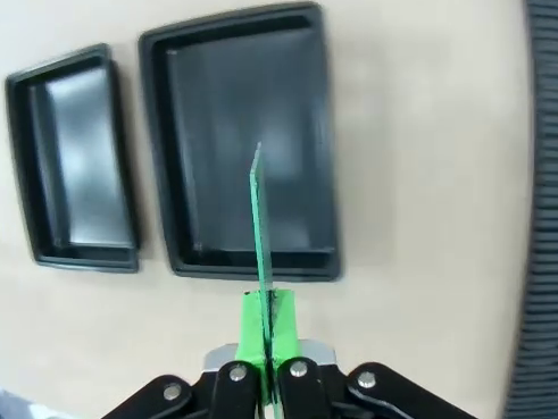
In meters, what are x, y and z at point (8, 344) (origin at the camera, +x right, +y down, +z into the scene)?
(-0.380, 0.187, 0.465)

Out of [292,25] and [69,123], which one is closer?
[292,25]

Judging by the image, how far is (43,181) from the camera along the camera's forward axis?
0.362 m

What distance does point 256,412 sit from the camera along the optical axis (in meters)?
0.091

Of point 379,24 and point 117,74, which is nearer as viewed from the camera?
point 379,24

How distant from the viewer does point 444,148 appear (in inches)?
10.54

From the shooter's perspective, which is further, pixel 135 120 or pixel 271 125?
pixel 135 120

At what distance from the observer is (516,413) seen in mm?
274

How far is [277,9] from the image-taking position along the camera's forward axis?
0.807 feet

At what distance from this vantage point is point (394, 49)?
0.261 metres

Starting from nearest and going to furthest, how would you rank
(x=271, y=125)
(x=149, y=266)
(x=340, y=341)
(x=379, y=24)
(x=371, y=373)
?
(x=371, y=373) → (x=379, y=24) → (x=271, y=125) → (x=340, y=341) → (x=149, y=266)

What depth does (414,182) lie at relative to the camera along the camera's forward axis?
279 mm

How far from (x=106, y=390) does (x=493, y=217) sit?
17.47 inches

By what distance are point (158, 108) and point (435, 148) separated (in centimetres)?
20.3

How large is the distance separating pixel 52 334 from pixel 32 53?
1.043 ft

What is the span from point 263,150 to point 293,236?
0.226 ft

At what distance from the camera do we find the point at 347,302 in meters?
0.314

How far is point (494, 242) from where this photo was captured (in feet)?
0.892

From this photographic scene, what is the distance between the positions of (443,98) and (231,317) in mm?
247

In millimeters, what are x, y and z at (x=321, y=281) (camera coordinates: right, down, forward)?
(29, 50, 284)

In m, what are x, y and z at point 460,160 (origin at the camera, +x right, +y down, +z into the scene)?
(0.127, -0.035, 0.266)

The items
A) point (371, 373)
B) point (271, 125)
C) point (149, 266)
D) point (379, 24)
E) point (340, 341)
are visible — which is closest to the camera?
point (371, 373)

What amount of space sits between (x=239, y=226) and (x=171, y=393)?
0.740 feet
